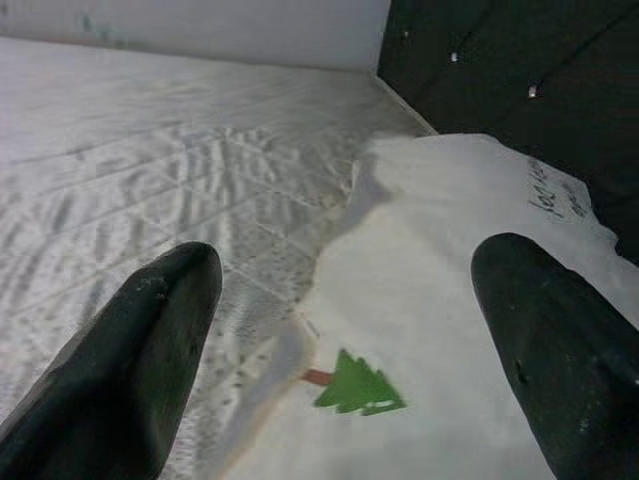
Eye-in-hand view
> I want to know how far the surface at (332,133) is from the camera.
(A) 17.2 inches (B) 34.1 inches
B
> Camera-to-surface at (585,439) range?
(A) 5.1 inches (B) 1.2 inches (C) 0.6 inches (D) 2.4 inches
D
> I want to know how far the surface at (313,436) is from the surface at (568,93).
(A) 211.0 inches (B) 25.3 inches (C) 104.0 inches (D) 51.3 inches
B
